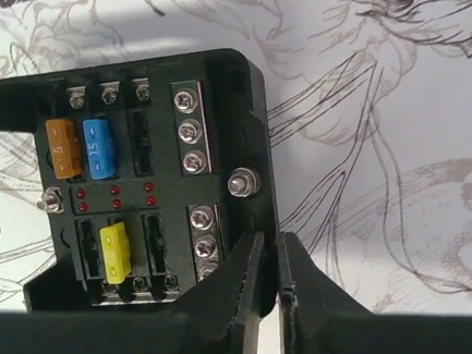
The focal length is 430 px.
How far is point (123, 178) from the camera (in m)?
0.143
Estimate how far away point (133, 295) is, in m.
0.153
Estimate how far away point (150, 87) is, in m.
0.133
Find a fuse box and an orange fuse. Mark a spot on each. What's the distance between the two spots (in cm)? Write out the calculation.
Fuse box: pixel (154, 155), depth ≈ 13.7 cm
Orange fuse: pixel (64, 146), depth ≈ 13.8 cm
Difference across the image ≈ 3.0 cm
Depth difference = 13.8 − 13.7 = 0.1 cm
Distance = √(difference across the image² + depth difference²) = √(3.0² + 0.1²) = 3.0 cm
